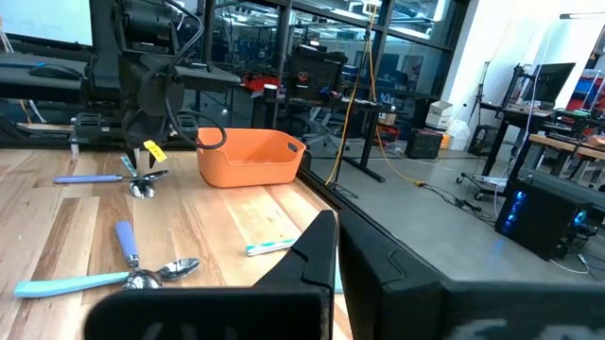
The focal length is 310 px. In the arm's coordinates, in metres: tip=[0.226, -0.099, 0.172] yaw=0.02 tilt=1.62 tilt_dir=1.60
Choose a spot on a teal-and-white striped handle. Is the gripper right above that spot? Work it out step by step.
Teal-and-white striped handle: pixel (267, 246)
Spot straight below the gripper: below the image
Offset right in the image ≈ -0.034 m
Offset up in the image ≈ 0.254 m
Image right, in the arm's axes = (cos(yaw), sin(yaw)) = (cos(0.02), sin(0.02)) = (1.000, 0.020)
Image up, in the arm's axes = (-sin(yaw), cos(yaw)) = (-0.020, 1.000)
Move = offset right × image right + offset up × image up = -0.034 × (1.000, 0.020) + 0.254 × (-0.020, 1.000) = (-0.039, 0.253) m
Target = tip + move = (0.226, -0.099) + (-0.039, 0.253) = (0.187, 0.154) m
Distance to move = √((-0.039)² + 0.253²) = 0.256 m
Lined up (within 0.02 m)? 0.256 ≥ 0.02, so no
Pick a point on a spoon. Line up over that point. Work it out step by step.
Spoon: pixel (51, 287)
Spot straight below the gripper: below the image
Offset right in the image ≈ -0.221 m
Offset up in the image ≈ 0.135 m
Image right, in the arm's axes = (cos(yaw), sin(yaw)) = (cos(0.02), sin(0.02)) = (1.000, 0.020)
Image up, in the arm's axes = (-sin(yaw), cos(yaw)) = (-0.020, 1.000)
Move = offset right × image right + offset up × image up = -0.221 × (1.000, 0.020) + 0.135 × (-0.020, 1.000) = (-0.224, 0.131) m
Target = tip + move = (0.226, -0.099) + (-0.224, 0.131) = (0.002, 0.032) m
Distance to move = √((-0.224)² + 0.131²) = 0.259 m
Lined up already (within 0.02 m)? 0.259 ≥ 0.02, so no
